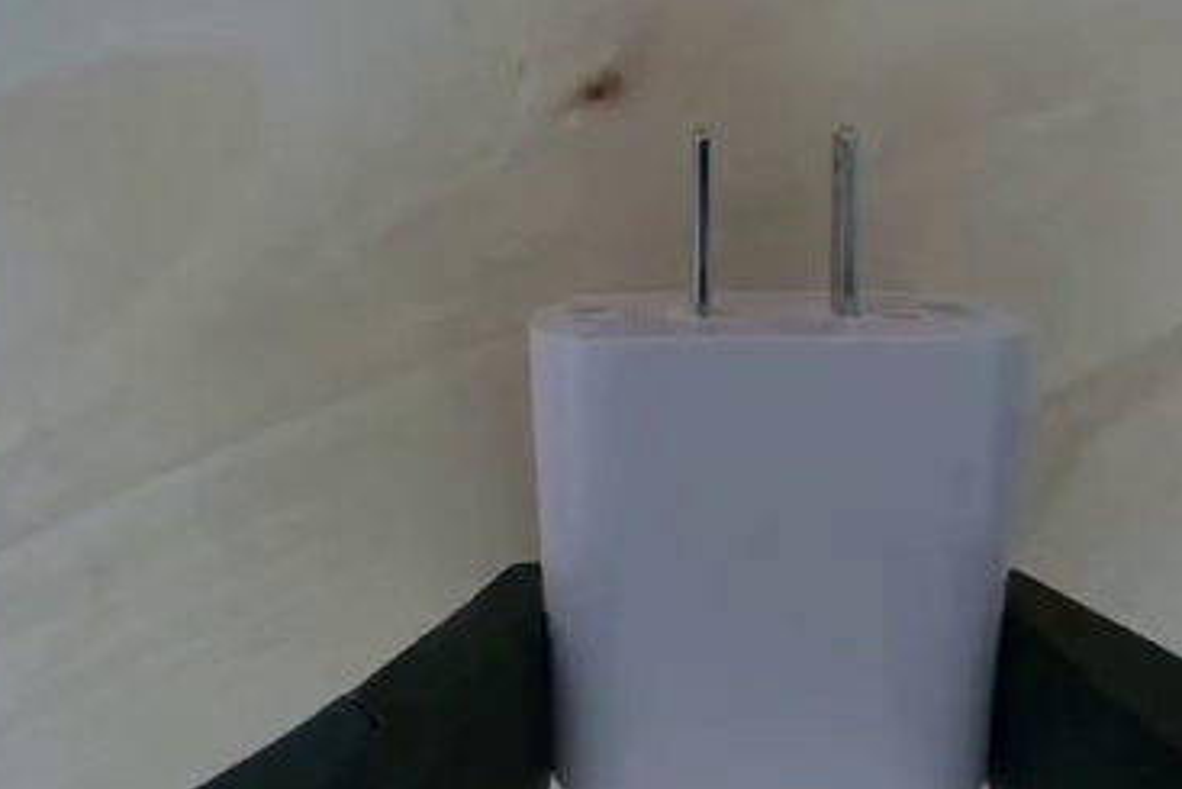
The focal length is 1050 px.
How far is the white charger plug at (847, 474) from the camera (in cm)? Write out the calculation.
Actual span ≈ 3.8 cm
Opposite edges: (538, 481), (1018, 471)
Span in the image = √((1018 - 538)² + (481 - 471)²) = 480 px
Depth = focal length × actual span / span in the image = 1050 × 3.8 / 480 = 8.3 cm
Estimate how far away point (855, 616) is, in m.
0.084
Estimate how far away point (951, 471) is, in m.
0.081
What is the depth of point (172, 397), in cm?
10.7
